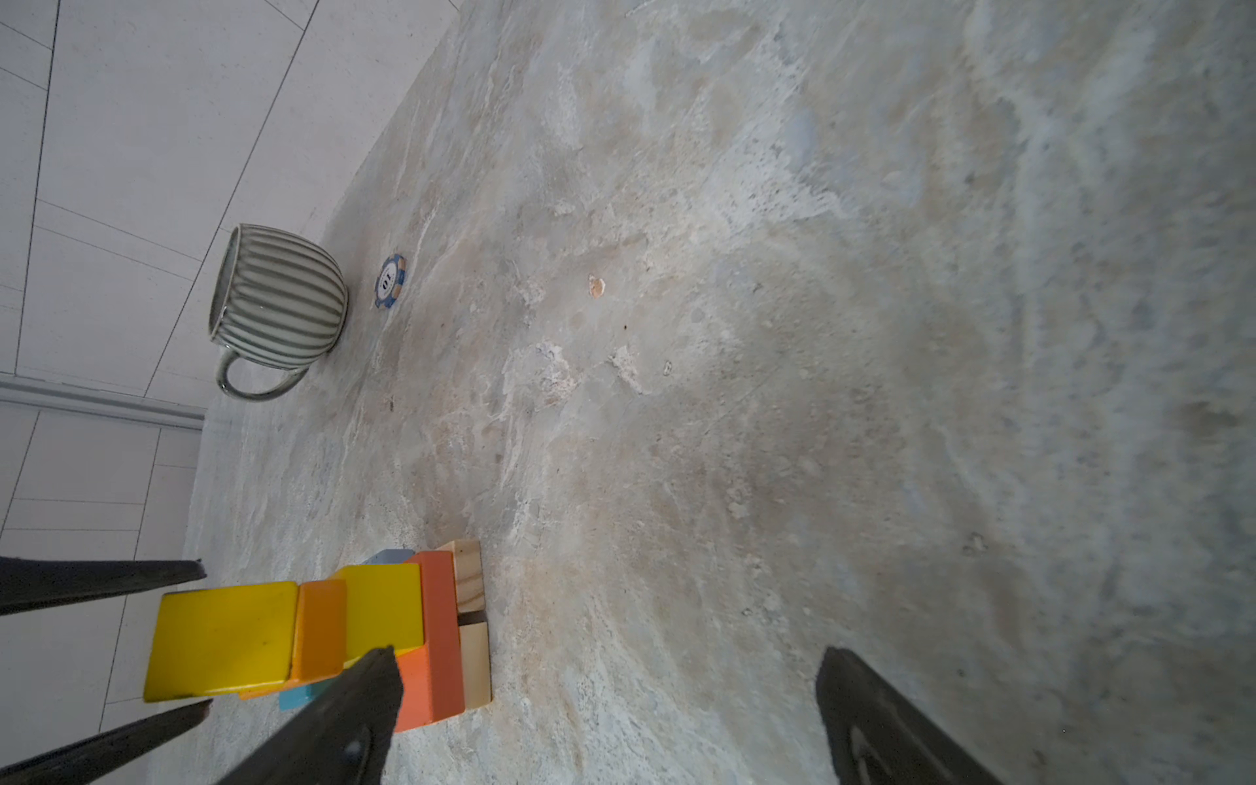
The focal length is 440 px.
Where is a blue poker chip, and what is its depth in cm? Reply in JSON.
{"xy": [391, 280], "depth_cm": 32.4}
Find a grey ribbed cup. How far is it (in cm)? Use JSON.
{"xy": [279, 299], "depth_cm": 32.8}
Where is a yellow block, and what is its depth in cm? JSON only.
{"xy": [218, 638], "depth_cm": 13.9}
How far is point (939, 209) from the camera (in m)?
0.114
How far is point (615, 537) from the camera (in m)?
0.160
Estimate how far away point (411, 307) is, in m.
0.300
